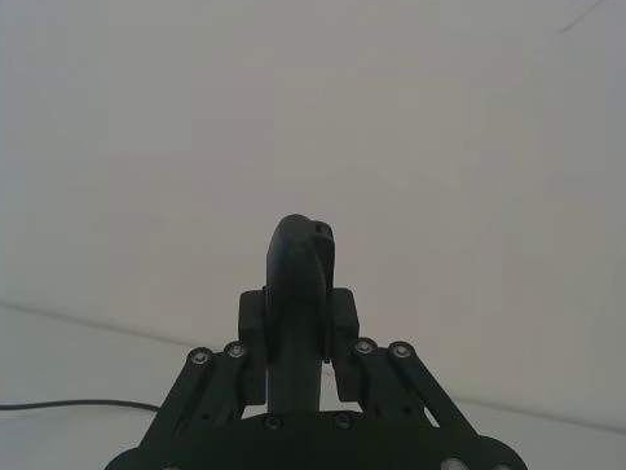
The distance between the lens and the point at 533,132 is 433 mm.
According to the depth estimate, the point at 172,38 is 489 mm from the camera.
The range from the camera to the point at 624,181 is 429 mm.
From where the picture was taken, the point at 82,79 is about 535 mm away.
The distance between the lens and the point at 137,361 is 558 mm.
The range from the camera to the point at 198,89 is 501 mm.
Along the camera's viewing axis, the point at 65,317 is 666 mm out.
